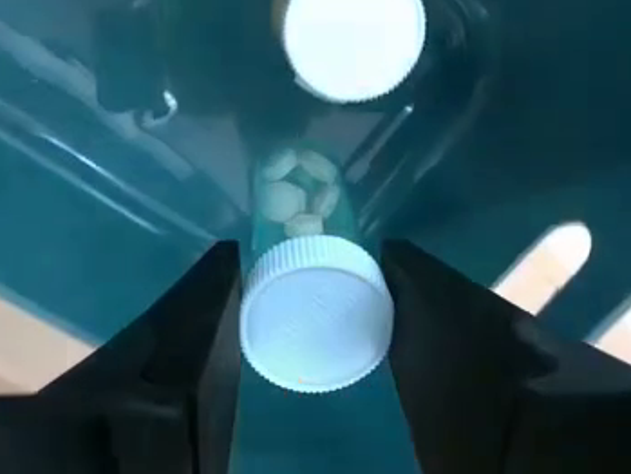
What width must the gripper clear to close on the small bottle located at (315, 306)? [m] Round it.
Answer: 0.02 meters
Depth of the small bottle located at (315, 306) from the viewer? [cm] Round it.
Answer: 9 centimeters
